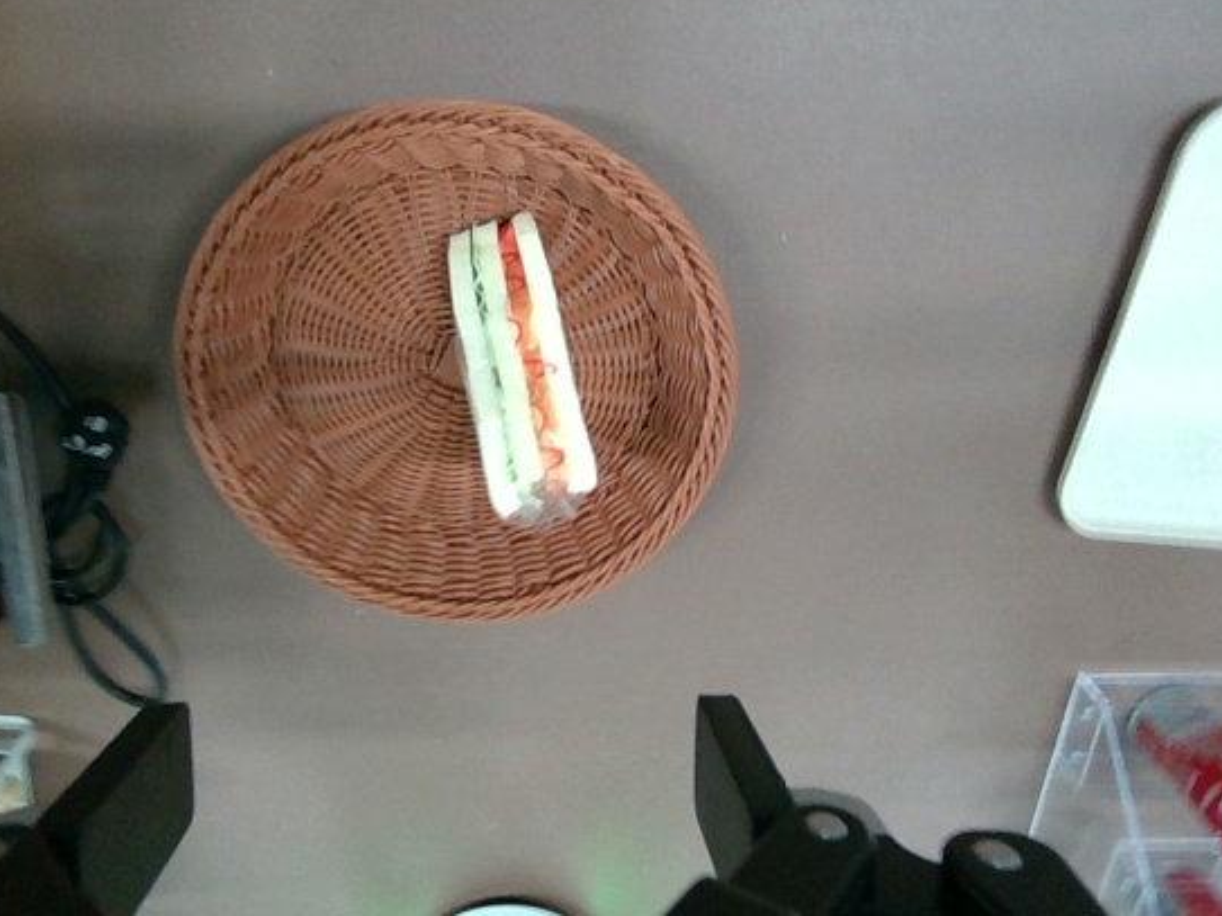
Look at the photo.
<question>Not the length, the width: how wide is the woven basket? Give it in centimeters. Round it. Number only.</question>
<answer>29</answer>
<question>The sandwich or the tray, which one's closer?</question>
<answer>sandwich</answer>
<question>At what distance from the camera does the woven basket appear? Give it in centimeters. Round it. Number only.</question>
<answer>49</answer>
